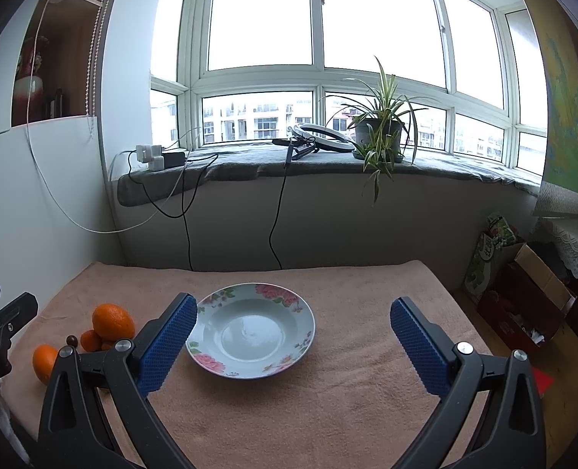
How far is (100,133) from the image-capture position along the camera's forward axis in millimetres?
454

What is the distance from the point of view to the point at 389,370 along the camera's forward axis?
0.782 ft

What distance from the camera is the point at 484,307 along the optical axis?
1.863 ft

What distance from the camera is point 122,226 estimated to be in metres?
0.571

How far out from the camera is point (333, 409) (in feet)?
0.656

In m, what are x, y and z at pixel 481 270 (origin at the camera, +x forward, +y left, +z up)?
(0.596, -0.659, -0.126)

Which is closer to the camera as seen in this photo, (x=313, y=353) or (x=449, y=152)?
(x=313, y=353)

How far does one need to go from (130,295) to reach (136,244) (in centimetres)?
27.6

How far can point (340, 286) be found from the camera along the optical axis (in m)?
0.409

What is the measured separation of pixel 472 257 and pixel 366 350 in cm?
66.8

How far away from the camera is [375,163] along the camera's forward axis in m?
0.430

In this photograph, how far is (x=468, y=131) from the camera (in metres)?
1.152

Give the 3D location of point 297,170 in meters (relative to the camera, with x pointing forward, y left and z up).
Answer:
(0.518, -0.019, 0.145)

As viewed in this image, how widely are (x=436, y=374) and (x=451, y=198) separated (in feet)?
2.183

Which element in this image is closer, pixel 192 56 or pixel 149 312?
pixel 149 312

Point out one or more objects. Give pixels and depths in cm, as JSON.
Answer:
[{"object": "empty flowered plate", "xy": [250, 329], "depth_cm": 31.8}, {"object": "oranges", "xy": [113, 321], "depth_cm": 25.0}, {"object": "potted plant", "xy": [379, 134], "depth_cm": 41.2}]

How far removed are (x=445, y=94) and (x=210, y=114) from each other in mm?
1459
